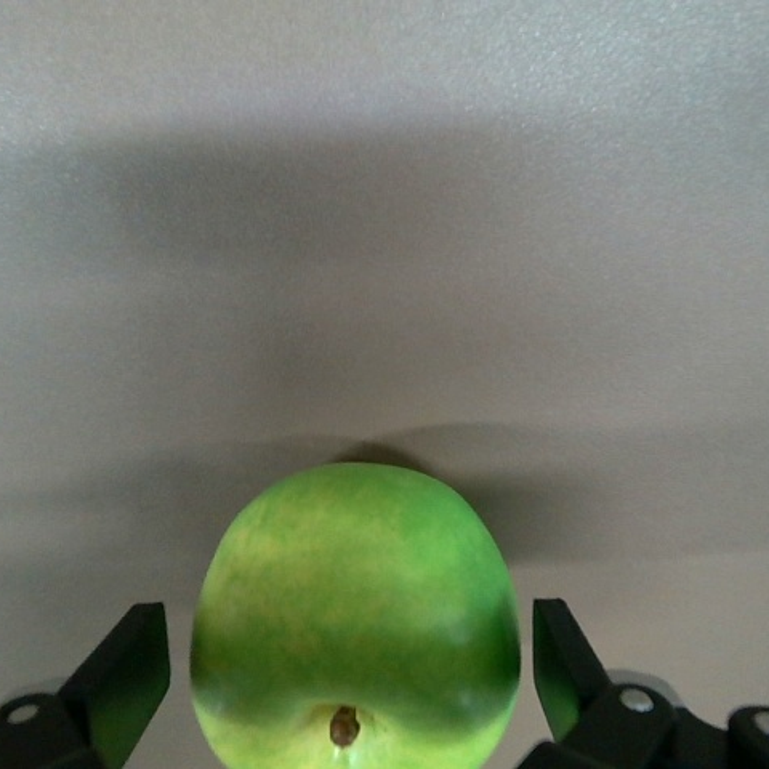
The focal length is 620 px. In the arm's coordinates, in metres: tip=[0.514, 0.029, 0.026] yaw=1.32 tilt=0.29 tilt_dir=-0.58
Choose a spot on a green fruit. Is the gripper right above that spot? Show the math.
Green fruit: pixel (356, 617)
Spot straight below the gripper: (350, 612)
Error right in the image ≈ 0.006 m
Error up in the image ≈ 0.025 m
Image right, in the arm's axes = (cos(yaw), sin(yaw)) = (cos(1.32), sin(1.32)) = (0.248, 0.969)
Image up, in the arm's axes = (-sin(yaw), cos(yaw)) = (-0.969, 0.248)
Move = error right · image right + error up · image up = 0.006 · (0.248, 0.969) + 0.025 · (-0.969, 0.248) = (-0.023, 0.012) m
Target = tip + move = (0.514, 0.029) + (-0.023, 0.012) = (0.491, 0.041) m
Distance to move = √((-0.023)² + 0.012²) = 0.026 m
Lined up (within 0.02 m)? 0.026 ≥ 0.02, so no
